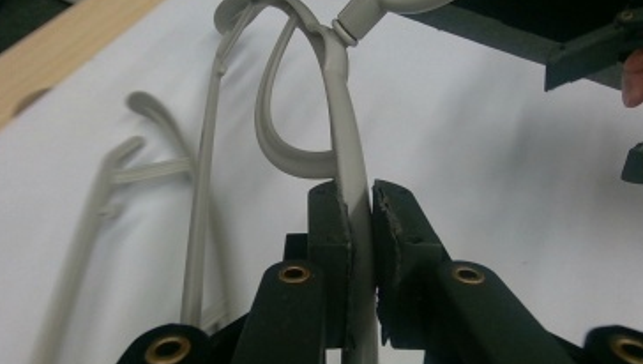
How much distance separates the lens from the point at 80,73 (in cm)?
33.0

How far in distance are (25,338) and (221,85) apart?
8.72 inches

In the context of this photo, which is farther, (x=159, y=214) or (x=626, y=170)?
(x=159, y=214)

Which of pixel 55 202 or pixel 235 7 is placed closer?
pixel 55 202

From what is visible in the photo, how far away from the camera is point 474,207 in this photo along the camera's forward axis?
0.276 meters

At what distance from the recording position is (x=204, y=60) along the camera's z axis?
34.3cm

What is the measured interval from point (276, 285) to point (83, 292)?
21.9 centimetres

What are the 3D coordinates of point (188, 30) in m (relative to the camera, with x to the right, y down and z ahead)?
(-0.126, -0.142, 0.363)

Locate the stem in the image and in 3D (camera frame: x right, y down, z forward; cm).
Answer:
[343, 126], at (0.6, -1.5, 10.7)

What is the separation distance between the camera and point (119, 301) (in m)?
0.230

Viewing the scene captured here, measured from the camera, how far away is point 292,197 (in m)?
0.274

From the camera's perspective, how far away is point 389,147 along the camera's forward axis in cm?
30.1

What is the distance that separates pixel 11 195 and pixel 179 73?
0.155 metres

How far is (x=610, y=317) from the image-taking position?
0.783 ft

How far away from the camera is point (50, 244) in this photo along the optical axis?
247mm

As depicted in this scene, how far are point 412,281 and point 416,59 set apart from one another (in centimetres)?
31.7

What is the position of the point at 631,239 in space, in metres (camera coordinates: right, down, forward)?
(0.220, 0.041, 0.268)

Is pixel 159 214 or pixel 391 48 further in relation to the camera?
pixel 391 48
